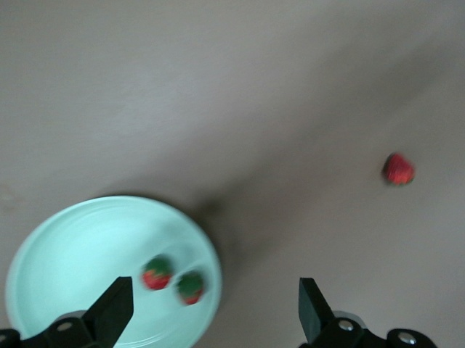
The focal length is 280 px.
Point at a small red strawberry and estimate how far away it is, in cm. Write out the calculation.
Pixel: (399, 170)
Edge pixels: (387, 161), (410, 181)
Apparent size = sqrt((410 - 387)^2 + (181 - 161)^2) = 30 px
Real size: about 3.6 cm
Depth = focal length * real size / apparent size = 280 * 3.6 / 30 = 33.6 cm
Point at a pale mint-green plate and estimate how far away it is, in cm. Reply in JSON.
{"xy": [100, 239], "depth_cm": 29.2}
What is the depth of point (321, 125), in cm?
32.7
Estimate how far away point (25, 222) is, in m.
0.28
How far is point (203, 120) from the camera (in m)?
0.30
